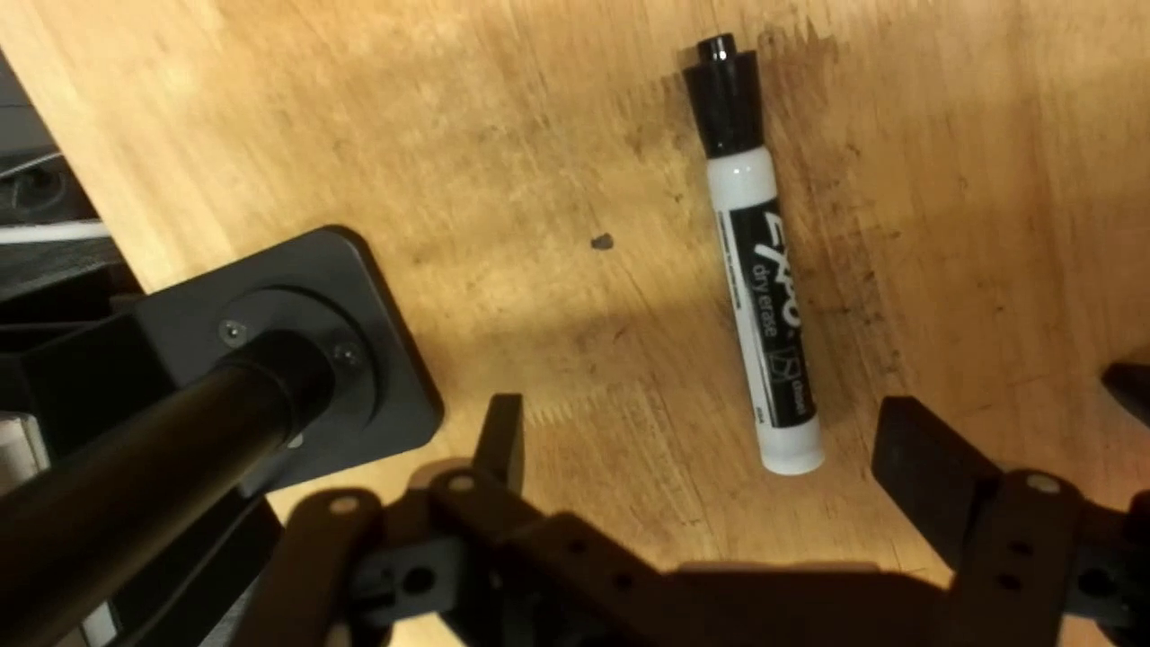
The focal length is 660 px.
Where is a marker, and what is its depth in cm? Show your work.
Position in the image: (762, 287)
Edges: (714, 35), (790, 475)
Apparent span = sqrt((790 - 714)^2 + (475 - 35)^2) = 447 px
Real span: about 12.1 cm
Depth = focal length * real span / apparent span = 660 * 12.1 / 447 = 17.9 cm
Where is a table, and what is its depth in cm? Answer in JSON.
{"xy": [468, 136], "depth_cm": 18.8}
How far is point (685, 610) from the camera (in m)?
0.08
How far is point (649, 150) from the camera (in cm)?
18.3
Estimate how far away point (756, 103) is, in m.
0.16
